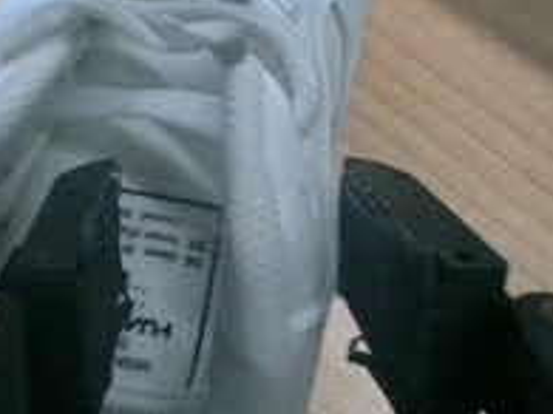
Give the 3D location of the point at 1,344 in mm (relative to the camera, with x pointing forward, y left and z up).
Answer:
(60, 28, -14)

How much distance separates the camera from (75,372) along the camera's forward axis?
0.072m

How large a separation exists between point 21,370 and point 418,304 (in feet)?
0.155

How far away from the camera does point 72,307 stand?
70mm

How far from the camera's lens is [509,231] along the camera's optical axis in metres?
0.201

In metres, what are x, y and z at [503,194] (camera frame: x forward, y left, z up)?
(0.205, -0.069, 0.004)

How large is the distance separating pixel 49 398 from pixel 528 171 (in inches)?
6.92

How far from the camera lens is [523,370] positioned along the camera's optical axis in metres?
0.070

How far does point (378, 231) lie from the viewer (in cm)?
8.9

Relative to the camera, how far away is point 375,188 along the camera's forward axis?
0.095m

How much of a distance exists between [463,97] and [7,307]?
0.594ft

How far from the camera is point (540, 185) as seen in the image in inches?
8.16

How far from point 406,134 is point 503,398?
0.460 ft

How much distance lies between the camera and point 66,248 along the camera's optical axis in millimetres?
73

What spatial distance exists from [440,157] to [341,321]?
0.063m

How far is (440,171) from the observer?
205 mm

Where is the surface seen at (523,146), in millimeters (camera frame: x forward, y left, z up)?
(212, -78, 20)

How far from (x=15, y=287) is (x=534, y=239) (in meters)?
0.170
